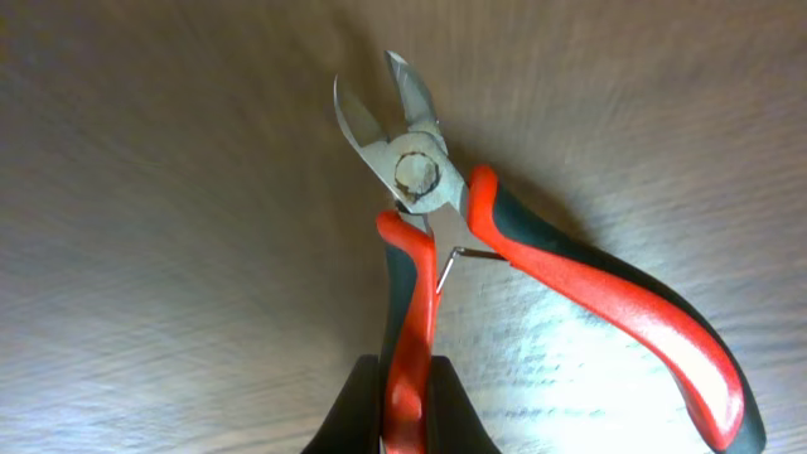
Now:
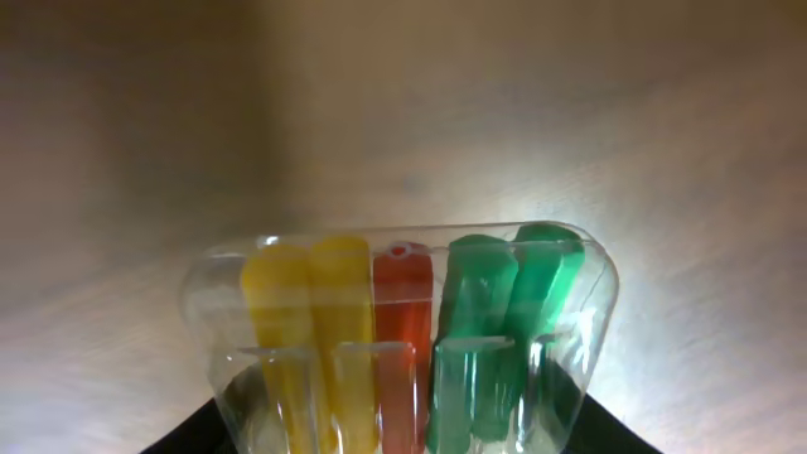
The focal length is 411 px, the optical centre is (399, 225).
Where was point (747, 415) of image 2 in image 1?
out of view
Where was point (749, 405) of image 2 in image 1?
out of view
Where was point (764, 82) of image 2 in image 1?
out of view
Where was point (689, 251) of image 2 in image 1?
out of view
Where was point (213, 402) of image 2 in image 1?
on the gripper
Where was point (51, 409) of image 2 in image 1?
out of view
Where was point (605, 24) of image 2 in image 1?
out of view
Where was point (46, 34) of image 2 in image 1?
[121, 201]
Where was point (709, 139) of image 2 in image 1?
out of view
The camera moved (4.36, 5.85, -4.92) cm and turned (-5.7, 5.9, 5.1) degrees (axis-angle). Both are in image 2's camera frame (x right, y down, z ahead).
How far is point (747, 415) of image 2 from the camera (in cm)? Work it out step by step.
Same point in image 1: out of view, so can't triangulate
Depth by eye ≈ 27.3 cm
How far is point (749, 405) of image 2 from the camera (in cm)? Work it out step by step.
Same point in image 1: out of view, so can't triangulate
Depth by eye ≈ 27.0 cm
